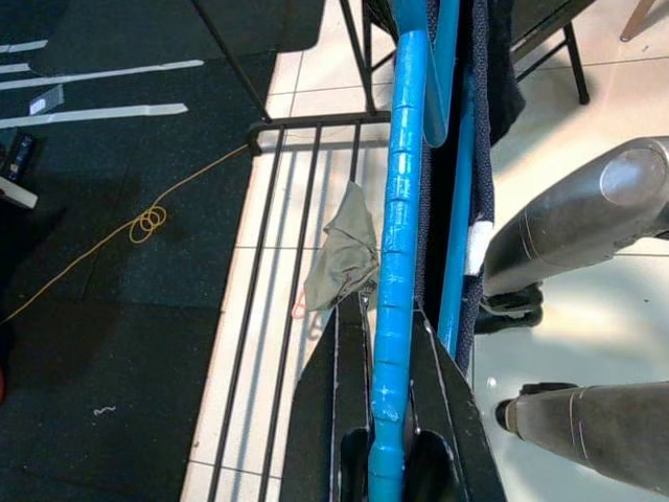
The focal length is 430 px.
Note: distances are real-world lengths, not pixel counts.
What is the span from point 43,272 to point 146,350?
1.422ft

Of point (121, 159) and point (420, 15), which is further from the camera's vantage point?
point (121, 159)

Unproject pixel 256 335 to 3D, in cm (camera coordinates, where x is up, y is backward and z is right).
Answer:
(-20.5, -102.6, -19.7)

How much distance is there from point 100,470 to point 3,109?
4.292ft

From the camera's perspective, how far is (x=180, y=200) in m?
1.204

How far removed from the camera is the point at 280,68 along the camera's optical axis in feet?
4.481

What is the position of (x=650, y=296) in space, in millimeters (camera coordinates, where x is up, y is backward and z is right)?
(-94, -866, 643)

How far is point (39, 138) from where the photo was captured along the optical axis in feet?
4.622

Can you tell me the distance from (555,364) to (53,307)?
125.3 cm

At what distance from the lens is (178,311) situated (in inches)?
42.23

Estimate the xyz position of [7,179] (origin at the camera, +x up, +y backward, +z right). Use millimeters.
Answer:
(222, -1312, -1028)

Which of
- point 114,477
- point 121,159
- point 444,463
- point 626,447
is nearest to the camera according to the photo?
point 444,463

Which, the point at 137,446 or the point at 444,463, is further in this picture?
the point at 137,446

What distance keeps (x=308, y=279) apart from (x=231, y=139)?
0.564 meters

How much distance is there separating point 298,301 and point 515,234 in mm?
558

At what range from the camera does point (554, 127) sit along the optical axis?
3.506 ft

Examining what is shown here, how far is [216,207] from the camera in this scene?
1172 mm

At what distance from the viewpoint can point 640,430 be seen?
0.341 meters

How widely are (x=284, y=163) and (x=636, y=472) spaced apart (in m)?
1.055

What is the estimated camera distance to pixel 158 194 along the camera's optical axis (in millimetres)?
1230

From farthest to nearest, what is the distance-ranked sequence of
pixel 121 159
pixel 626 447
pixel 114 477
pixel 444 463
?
pixel 121 159 → pixel 114 477 → pixel 626 447 → pixel 444 463

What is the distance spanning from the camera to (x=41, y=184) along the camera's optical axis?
52.26 inches
